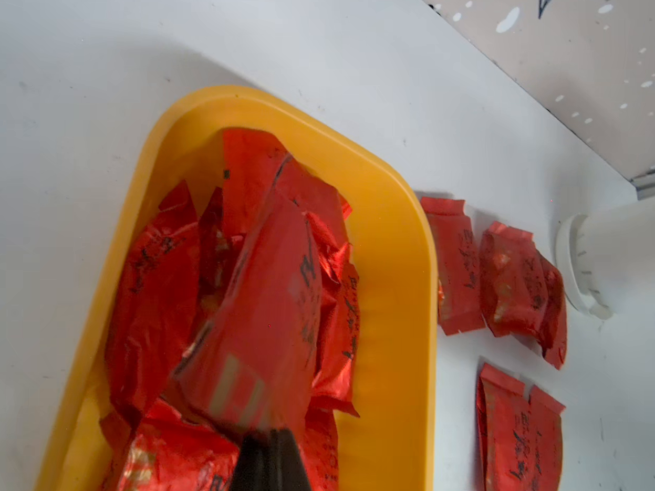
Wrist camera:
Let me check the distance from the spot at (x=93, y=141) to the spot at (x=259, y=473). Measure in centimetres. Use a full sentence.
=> The estimated distance from the spot at (x=259, y=473) to the spot at (x=93, y=141) is 17.1 cm.
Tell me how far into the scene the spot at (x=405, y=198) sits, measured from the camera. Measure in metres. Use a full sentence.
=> The spot at (x=405, y=198) appears at a camera distance of 0.205 m.
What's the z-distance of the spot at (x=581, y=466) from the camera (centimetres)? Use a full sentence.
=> The distance from the camera to the spot at (x=581, y=466) is 40.2 cm.
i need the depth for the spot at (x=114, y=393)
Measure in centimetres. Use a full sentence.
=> Along the camera's viewing axis, the spot at (x=114, y=393) is 11.2 cm out.
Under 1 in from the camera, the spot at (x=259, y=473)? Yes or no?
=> No.
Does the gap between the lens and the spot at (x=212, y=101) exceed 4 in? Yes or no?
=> Yes.
